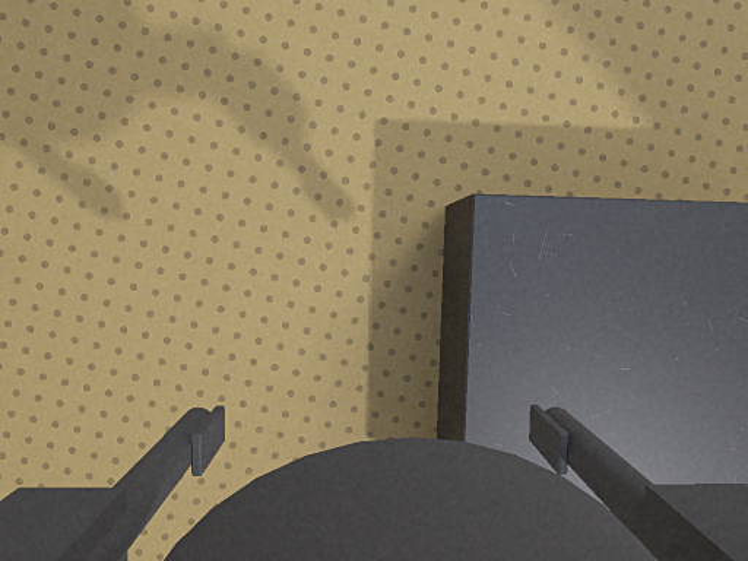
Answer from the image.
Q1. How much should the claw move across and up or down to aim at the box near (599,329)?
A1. The planar move that aligns the end effector with the box near (599,329) is 0.085 metres right and 0.019 metres up.

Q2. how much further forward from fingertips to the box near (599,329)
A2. Moving straight along its axis, the tool tip reaches the level of the box near (599,329) after 0.046 metres.

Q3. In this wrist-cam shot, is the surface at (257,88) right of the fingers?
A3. Nope

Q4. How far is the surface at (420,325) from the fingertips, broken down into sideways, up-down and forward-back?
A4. In the end effector's own frame, reaching the surface at (420,325) takes a move of 0.024 metres right, 0.010 metres up and 0.108 metres forward.

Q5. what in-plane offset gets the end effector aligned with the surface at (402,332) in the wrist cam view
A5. To line the gripper up with the surface at (402,332), it should move 0.016 metres right and 0.006 metres up.

